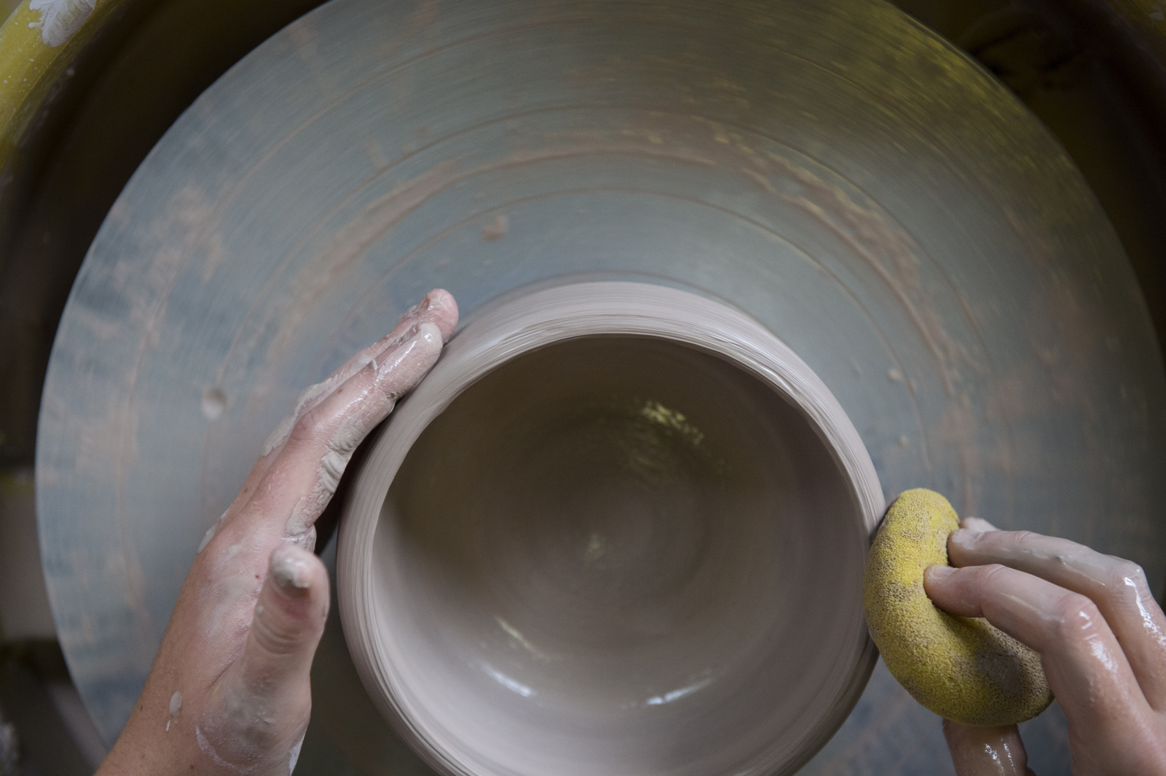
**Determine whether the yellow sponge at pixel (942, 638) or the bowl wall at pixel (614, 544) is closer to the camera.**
That's the yellow sponge.

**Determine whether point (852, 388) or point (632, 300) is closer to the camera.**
That's point (632, 300).

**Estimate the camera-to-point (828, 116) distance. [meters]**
Estimated at 0.277 m.

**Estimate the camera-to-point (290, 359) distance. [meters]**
0.278 m.

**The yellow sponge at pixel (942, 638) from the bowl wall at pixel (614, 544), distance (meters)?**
Approximately 0.119 m.

